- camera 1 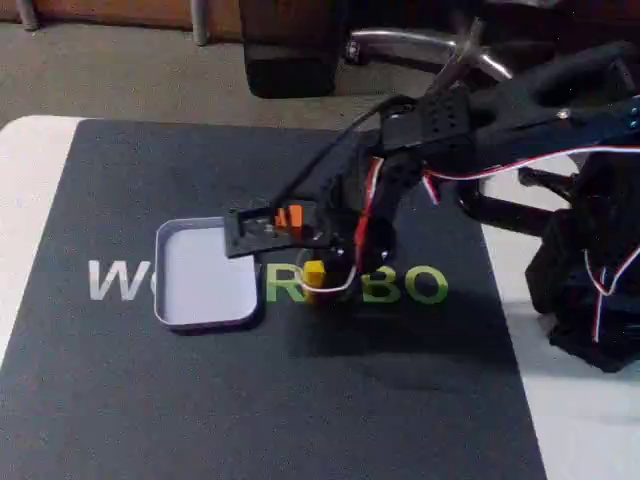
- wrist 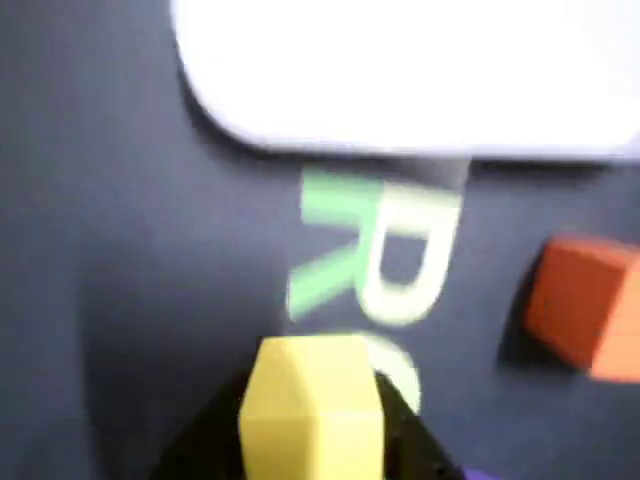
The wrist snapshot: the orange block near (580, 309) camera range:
3.4 in
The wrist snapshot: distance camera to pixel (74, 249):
3.6 in
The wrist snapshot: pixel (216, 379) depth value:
4.1 in
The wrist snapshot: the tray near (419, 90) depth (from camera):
3.2 in
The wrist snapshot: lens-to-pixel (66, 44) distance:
3.0 in
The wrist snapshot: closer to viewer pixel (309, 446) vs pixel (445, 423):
pixel (309, 446)
